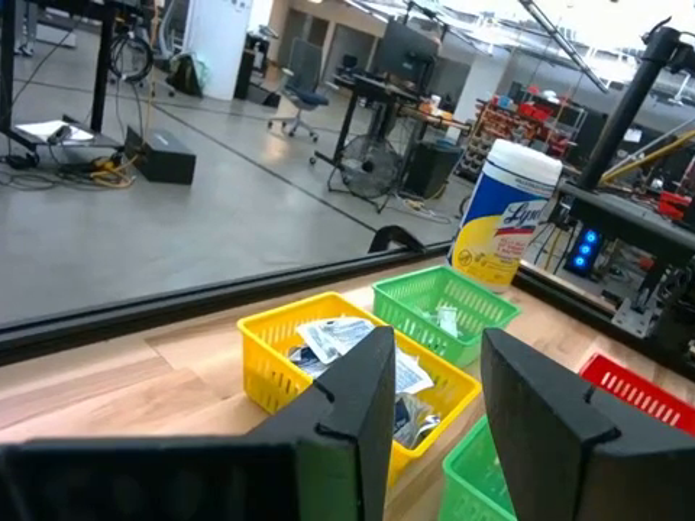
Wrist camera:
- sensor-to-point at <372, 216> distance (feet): 11
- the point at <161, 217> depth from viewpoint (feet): 9
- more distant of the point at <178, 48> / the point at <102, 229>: point at <178, 48>
